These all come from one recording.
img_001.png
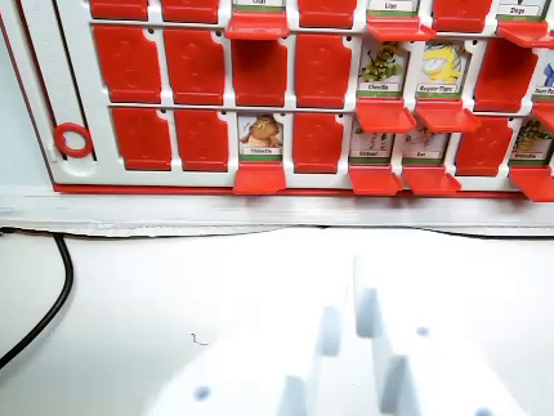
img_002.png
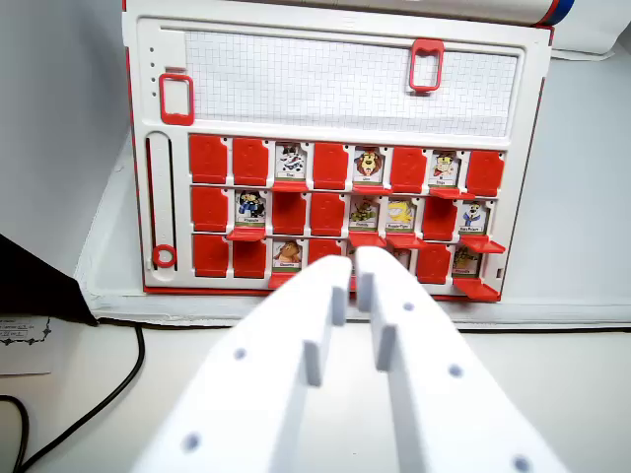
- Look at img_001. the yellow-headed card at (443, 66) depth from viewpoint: 234 millimetres
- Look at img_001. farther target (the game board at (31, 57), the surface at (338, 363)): The surface at (338, 363)
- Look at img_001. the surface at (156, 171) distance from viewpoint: 261 millimetres
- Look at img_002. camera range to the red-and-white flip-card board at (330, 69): 255 millimetres
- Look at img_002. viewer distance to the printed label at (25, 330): 282 millimetres
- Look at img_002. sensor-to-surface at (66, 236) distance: 288 millimetres
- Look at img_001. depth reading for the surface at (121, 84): 232 millimetres
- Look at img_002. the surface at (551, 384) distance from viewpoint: 296 millimetres
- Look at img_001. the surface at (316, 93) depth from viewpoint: 234 millimetres
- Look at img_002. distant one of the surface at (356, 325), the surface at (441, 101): The surface at (356, 325)
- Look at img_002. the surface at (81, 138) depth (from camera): 304 millimetres
